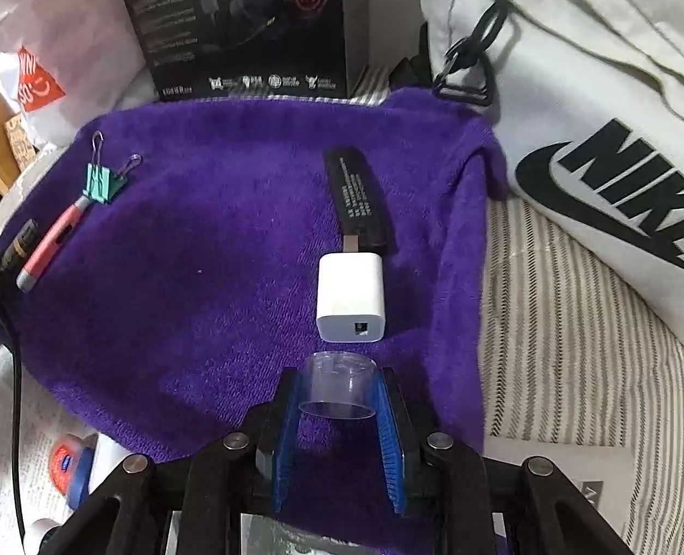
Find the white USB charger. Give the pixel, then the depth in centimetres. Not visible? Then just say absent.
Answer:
351,297, 12 centimetres
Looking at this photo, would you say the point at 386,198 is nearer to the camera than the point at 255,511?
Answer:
no
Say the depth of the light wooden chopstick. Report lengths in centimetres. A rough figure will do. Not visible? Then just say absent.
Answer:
absent
